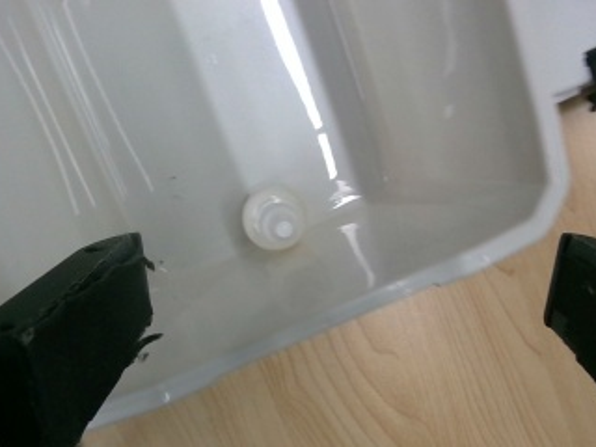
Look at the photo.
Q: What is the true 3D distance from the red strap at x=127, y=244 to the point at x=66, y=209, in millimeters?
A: not found
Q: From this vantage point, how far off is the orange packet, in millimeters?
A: can't see any orange packet
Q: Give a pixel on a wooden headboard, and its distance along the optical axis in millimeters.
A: no wooden headboard visible
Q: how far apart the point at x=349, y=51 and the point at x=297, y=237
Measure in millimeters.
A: 112 millimeters
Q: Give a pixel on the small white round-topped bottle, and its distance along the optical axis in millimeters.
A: x=274, y=220, 235 millimeters
